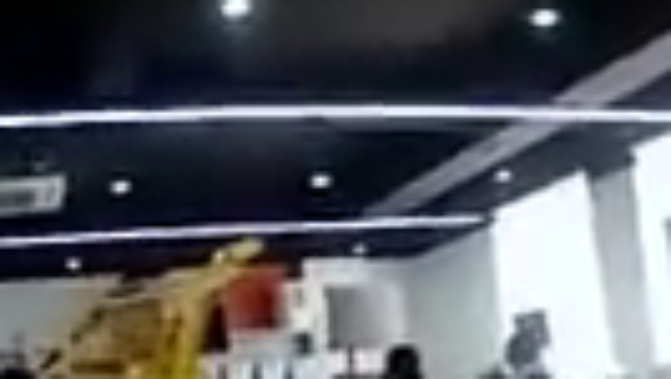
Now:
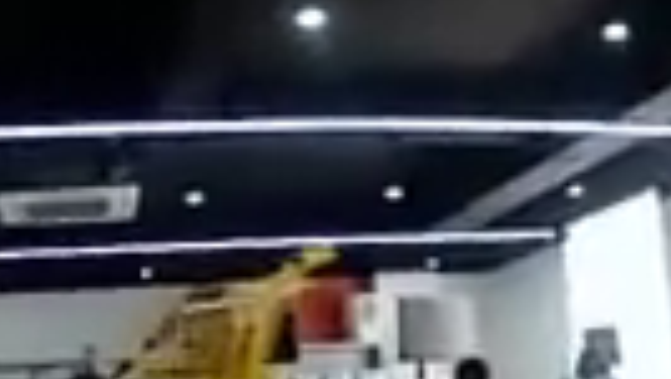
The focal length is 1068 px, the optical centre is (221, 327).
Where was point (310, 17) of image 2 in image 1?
[236, 5]
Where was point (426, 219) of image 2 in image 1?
[353, 206]
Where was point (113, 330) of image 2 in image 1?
[40, 321]
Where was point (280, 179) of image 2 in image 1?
[206, 167]
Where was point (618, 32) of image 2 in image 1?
[547, 18]
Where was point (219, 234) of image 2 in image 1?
[145, 223]
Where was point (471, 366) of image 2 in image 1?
[401, 353]
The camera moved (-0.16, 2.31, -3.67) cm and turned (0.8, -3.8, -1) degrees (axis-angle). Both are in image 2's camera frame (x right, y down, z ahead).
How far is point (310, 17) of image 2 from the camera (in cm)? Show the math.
In image 1: (236, 5)
Lens distortion: too large to triangulate
Estimated depth ≈ 476.2 cm
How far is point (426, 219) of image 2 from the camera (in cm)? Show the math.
In image 1: (353, 206)
Lens distortion: small
Without the rotation = (353, 206) rotated by (-0.8, 3.8, 1) degrees = (427, 223)
Parallax in y = 223 - 219 = 4 px, too small to triangulate
Estimated depth ≈ 589.9 cm
